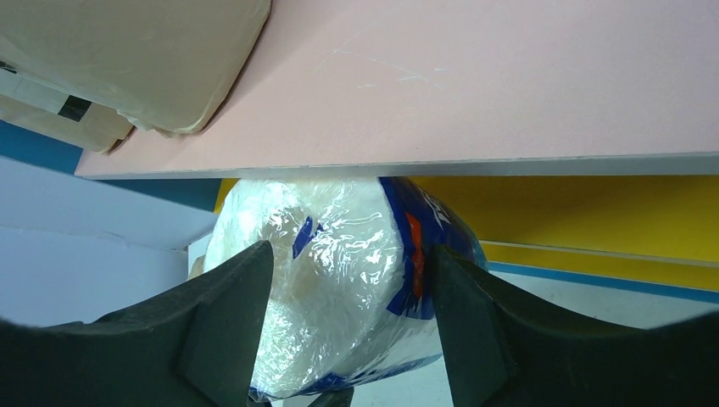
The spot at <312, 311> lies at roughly 13.3 centimeters from the camera.
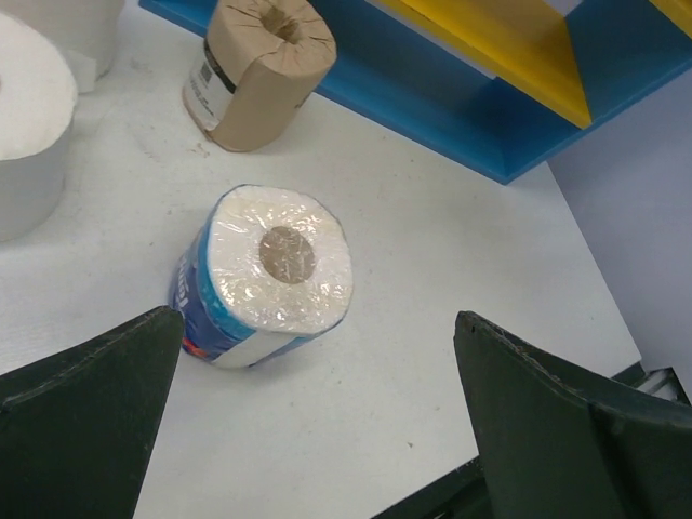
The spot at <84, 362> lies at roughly 9.4 centimeters from the camera.
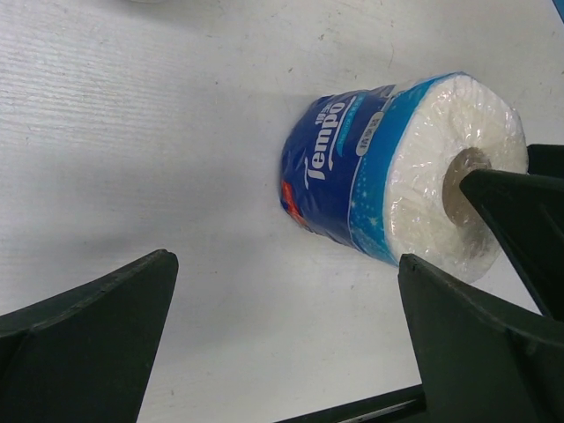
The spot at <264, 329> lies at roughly 27.8 centimeters from the camera.
